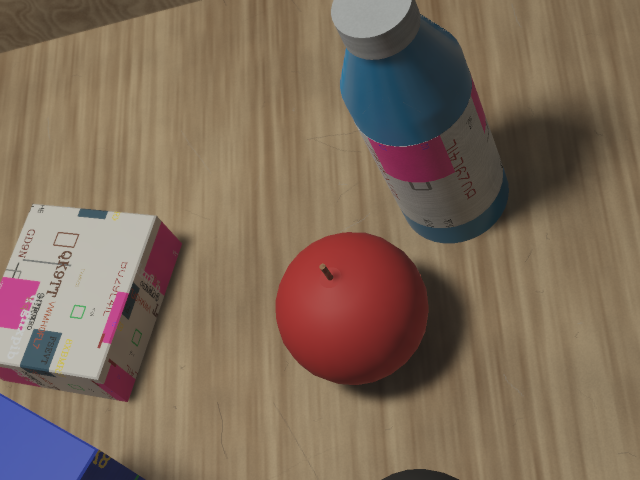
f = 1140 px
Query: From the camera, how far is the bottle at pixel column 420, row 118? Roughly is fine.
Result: Depth: 43 cm.
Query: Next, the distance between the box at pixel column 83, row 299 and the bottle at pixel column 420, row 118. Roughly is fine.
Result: About 19 cm.
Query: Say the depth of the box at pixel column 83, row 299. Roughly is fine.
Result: Around 52 cm.
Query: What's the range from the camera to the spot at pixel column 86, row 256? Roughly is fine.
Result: About 53 cm.
